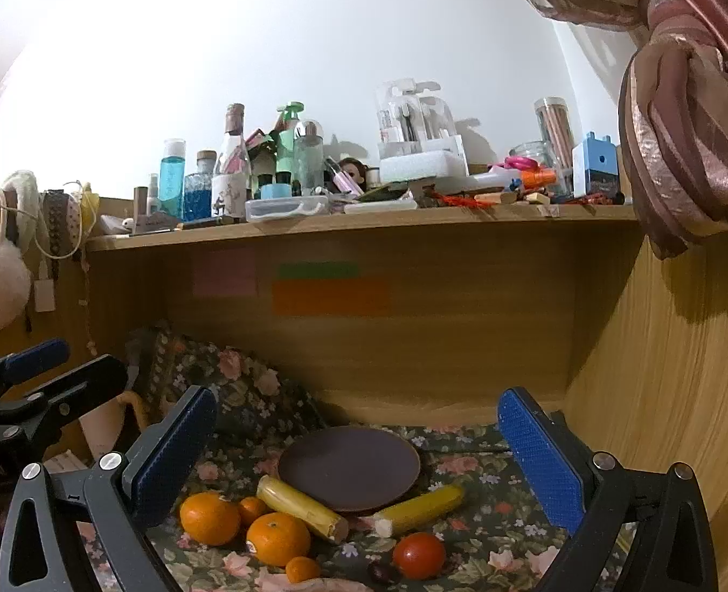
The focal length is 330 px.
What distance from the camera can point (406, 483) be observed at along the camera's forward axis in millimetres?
370

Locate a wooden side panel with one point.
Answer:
(690, 399)

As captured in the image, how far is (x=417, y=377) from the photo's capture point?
543 millimetres

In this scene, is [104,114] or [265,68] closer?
[265,68]

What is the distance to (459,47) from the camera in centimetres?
45.7

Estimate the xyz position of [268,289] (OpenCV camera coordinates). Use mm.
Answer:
(-168, -12, 571)

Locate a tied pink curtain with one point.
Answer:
(690,145)

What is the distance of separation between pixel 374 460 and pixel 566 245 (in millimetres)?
449

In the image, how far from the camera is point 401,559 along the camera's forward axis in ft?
0.747

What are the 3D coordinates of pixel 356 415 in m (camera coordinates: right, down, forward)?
(-0.013, 0.214, 0.570)

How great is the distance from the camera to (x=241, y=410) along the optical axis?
47.5 centimetres

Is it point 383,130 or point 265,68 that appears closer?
point 383,130

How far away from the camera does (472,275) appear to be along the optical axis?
50.4cm

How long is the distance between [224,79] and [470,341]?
0.698m

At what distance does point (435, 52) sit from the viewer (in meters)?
0.467

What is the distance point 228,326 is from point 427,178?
0.464 metres

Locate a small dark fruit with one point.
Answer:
(383,571)

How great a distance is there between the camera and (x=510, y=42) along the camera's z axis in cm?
43.5

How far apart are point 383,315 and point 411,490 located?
27.6 cm

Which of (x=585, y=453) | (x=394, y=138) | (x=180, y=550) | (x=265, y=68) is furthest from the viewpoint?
(x=265, y=68)
